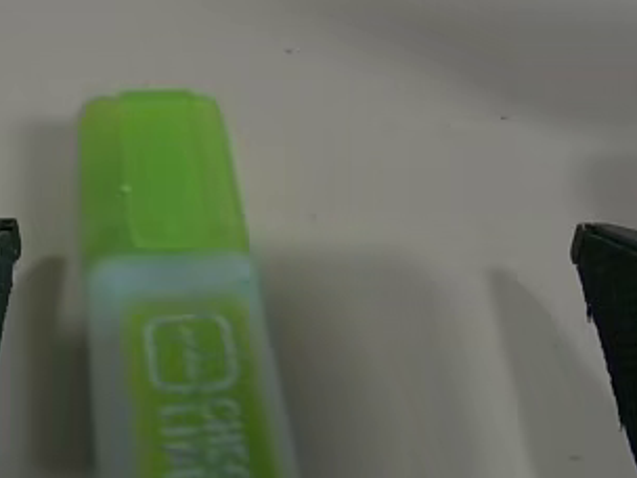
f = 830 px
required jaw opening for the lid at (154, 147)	20 millimetres
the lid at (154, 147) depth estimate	112 millimetres
